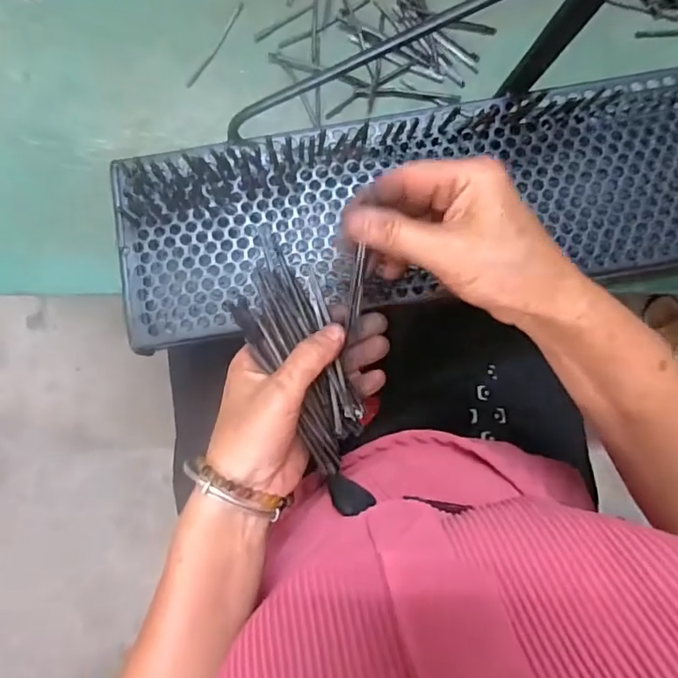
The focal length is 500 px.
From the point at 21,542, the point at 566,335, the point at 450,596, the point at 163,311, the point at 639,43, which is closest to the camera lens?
the point at 450,596

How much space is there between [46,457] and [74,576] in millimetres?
253

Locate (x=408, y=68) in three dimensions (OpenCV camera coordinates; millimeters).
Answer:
(64, -253, 453)

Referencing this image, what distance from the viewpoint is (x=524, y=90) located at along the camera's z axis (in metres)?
0.371

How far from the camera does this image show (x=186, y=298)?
34.5 cm

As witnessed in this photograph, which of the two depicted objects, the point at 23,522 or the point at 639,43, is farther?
the point at 23,522

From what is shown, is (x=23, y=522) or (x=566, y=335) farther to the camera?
(x=23, y=522)

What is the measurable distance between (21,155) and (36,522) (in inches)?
33.61

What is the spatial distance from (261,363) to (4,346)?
3.299 feet

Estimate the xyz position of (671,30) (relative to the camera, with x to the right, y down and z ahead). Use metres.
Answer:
(0.311, -0.294, 0.484)

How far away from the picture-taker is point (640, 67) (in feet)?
1.517

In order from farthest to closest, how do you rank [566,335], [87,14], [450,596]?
[87,14], [566,335], [450,596]

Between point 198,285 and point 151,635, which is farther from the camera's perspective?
point 198,285

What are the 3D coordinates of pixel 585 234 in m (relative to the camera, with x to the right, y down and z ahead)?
(0.174, -0.077, 0.378)

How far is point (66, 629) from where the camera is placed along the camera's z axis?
1.066m

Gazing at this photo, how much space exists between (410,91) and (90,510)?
1065 millimetres

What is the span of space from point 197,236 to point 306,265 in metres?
0.081

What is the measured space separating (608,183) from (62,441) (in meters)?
1.081

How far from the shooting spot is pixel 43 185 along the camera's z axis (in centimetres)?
42.8

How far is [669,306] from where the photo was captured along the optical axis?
1.057 meters

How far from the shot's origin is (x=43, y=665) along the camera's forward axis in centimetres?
105.0

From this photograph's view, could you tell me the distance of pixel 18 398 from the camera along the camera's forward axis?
105.8 centimetres

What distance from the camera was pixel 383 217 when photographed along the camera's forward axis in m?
0.277
